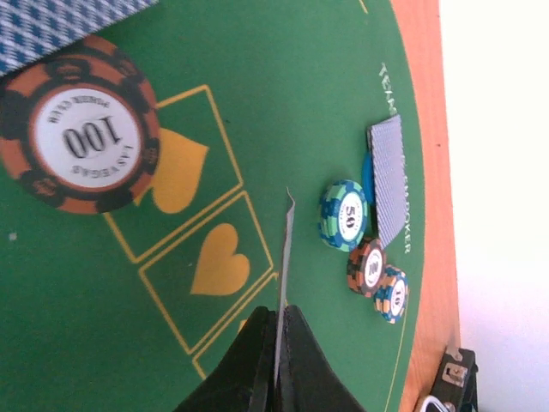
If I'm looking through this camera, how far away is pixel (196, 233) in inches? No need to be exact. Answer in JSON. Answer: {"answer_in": 5}
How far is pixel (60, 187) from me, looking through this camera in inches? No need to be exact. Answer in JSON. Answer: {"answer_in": 3}
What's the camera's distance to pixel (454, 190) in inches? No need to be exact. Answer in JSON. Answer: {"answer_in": 16}
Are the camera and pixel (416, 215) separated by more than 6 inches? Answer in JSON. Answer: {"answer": true}
